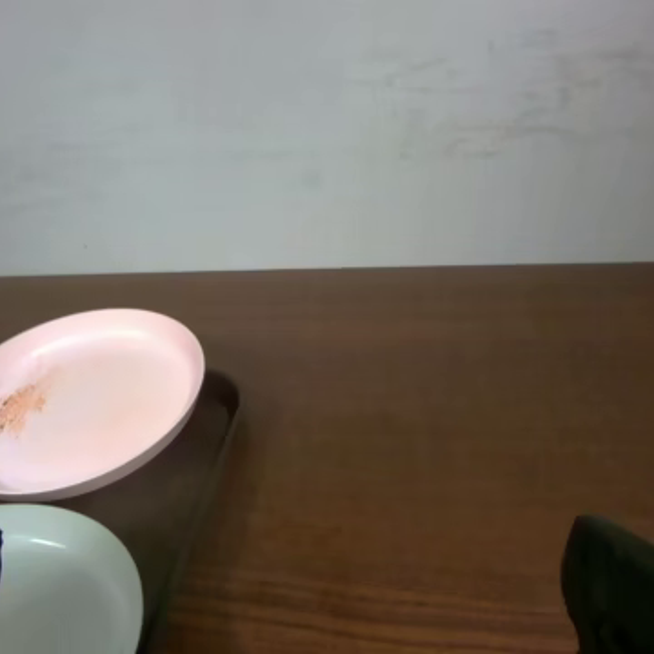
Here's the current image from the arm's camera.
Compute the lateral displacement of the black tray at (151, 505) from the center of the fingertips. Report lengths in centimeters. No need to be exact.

Looks like 8 cm to the left.

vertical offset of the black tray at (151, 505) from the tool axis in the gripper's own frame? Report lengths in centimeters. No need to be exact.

The gripper should go 17 cm down.

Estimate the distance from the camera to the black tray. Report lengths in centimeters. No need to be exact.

Close to 35 cm.

